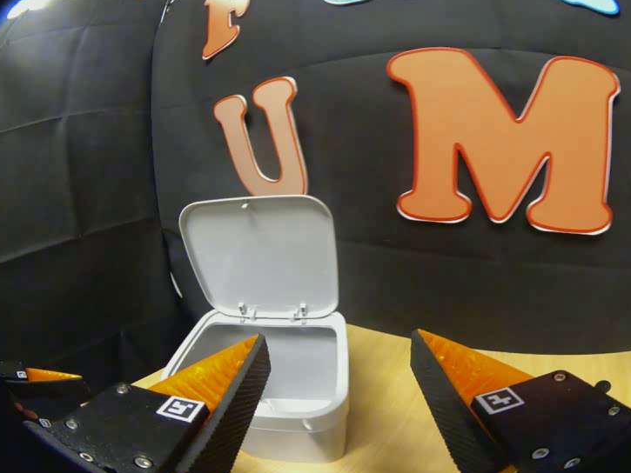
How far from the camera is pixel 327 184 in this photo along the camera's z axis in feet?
1.666

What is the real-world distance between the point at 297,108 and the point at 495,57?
1.187ft

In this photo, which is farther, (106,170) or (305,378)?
(106,170)

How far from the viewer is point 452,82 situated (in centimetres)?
31.3

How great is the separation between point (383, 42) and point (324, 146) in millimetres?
239

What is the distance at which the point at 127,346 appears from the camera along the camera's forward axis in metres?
0.779

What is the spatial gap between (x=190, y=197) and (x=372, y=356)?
2.310ft

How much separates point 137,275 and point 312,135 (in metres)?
0.770

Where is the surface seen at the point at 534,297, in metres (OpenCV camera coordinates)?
(0.409, 0.141, 0.395)

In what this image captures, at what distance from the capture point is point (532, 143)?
0.289 metres

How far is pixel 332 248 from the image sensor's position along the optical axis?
12.83 inches

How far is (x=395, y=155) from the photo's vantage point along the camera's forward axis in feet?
1.382

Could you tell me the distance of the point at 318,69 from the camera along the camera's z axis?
1.348 ft

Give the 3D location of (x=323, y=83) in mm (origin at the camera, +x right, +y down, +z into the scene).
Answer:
(11, -302, 418)

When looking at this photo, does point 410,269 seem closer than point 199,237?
No

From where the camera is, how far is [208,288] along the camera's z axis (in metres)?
0.379

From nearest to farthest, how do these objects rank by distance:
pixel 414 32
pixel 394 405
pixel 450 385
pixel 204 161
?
1. pixel 450 385
2. pixel 414 32
3. pixel 394 405
4. pixel 204 161

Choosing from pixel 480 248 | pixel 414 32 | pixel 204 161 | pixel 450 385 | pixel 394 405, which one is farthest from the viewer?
pixel 204 161

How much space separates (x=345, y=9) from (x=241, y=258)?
0.506 meters

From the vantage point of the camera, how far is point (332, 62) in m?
0.392

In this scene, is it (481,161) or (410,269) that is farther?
(410,269)

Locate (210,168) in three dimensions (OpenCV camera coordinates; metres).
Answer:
(-0.275, -0.196, 0.668)

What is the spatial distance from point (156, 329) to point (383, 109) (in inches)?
41.57
